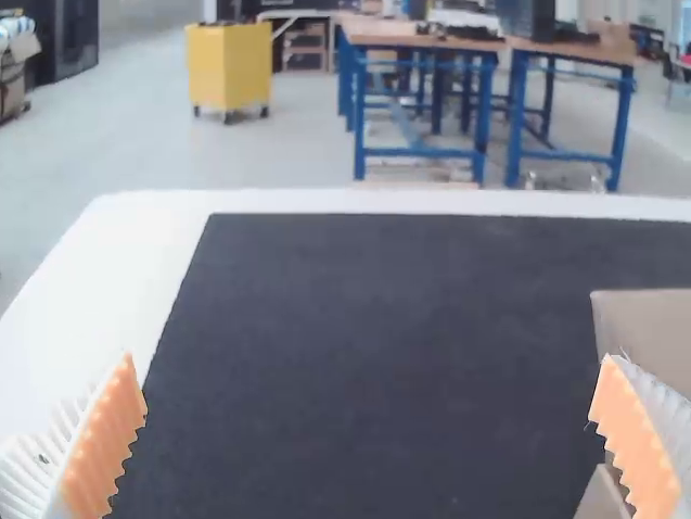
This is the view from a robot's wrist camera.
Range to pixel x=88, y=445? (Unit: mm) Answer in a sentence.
Relative to the camera, pixel x=88, y=445 sits at a depth of 96 mm.
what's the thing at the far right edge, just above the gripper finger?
It looks like part of a brown cardboard box.
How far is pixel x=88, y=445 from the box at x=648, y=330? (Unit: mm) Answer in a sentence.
The distance from pixel x=88, y=445 to the box at x=648, y=330 is 387 mm.
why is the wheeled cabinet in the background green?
It isn't green, the wheeled cabinet is yellow.
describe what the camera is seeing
Two orange and white ridged gripper fingers are over a white table with a dark mat and some cardboard at the right, with a workshop behind.
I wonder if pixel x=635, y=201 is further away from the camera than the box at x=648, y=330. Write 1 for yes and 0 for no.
1
